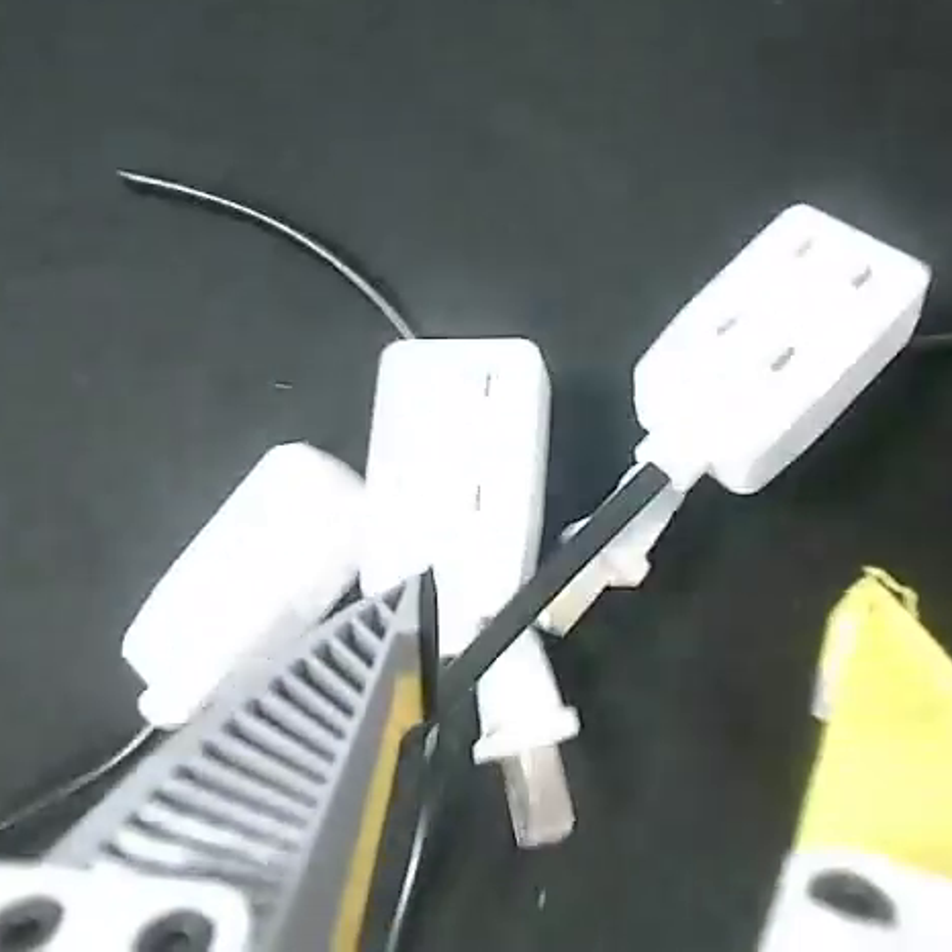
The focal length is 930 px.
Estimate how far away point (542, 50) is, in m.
0.200
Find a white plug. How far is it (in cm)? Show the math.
Location: (272, 562)
Edge pixels: (144, 713), (349, 469)
Apparent size = √((349 - 144)² + (713 - 469)²) = 319 px
Physical size ≈ 5.6 cm
Distance from the camera = focal length · physical size / apparent size = 930 · 5.6 / 319 = 16.3 cm
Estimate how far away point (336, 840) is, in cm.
8.6
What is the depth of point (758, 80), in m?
0.193
